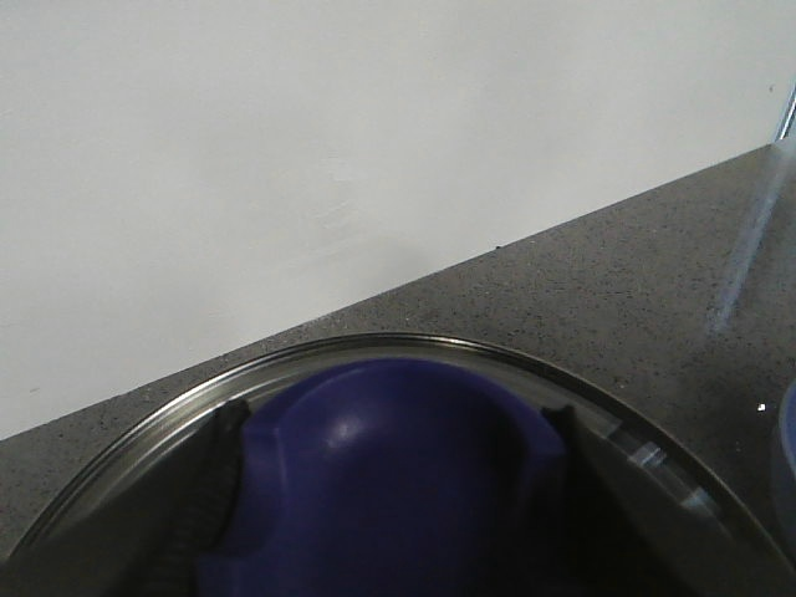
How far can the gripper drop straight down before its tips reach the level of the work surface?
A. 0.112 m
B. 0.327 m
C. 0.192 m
C. 0.192 m
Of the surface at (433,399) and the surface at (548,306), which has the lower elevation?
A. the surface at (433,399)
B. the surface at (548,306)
B. the surface at (548,306)
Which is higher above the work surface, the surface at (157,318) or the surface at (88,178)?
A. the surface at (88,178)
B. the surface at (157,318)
A. the surface at (88,178)
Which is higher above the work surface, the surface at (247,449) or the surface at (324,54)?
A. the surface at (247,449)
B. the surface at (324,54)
A. the surface at (247,449)
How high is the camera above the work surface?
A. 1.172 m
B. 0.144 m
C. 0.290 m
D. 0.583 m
C. 0.290 m
